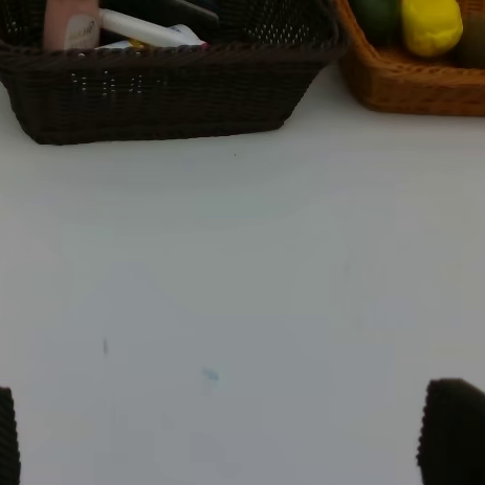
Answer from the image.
> how far do the fingers have to go forward to get to the dark basket @ x=154, y=93
I need it in m. Number only.
0.410
> How far do I shift left or right to line up with the dark basket @ x=154, y=93? I need it in m. Number only. Count right as positive.
-0.037
